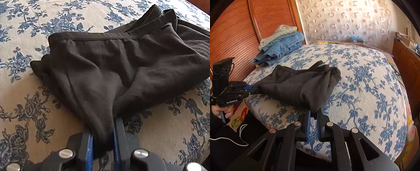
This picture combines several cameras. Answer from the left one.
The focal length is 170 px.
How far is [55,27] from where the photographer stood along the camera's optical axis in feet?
0.793

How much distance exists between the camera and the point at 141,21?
9.18 inches

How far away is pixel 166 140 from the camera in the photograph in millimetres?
144

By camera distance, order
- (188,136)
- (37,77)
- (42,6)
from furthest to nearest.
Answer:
(42,6) → (37,77) → (188,136)

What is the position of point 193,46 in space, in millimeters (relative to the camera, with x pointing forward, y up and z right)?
(172, 43, 100)

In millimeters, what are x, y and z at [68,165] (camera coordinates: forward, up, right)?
(73, -37, -17)

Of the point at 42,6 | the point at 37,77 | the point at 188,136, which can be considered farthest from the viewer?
the point at 42,6

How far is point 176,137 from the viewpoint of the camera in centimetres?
14.6

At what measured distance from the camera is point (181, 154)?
135 mm

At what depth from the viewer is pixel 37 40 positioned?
0.714 feet

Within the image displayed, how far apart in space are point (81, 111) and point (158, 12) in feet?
0.616

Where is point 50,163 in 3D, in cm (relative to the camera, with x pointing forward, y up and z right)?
(7.0, -3.6, -2.5)

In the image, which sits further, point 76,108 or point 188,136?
point 188,136

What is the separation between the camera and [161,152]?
13.6 centimetres

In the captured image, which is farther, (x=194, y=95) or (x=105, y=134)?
(x=194, y=95)

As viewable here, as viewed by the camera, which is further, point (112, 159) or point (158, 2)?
point (158, 2)

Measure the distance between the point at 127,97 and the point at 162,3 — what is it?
0.323m

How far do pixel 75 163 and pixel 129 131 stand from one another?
3.14 inches

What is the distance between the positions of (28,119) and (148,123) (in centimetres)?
10.9

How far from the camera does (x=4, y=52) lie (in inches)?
7.72

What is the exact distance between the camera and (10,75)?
17.3 centimetres

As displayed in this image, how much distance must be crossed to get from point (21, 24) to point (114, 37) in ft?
0.539

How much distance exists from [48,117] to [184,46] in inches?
5.92
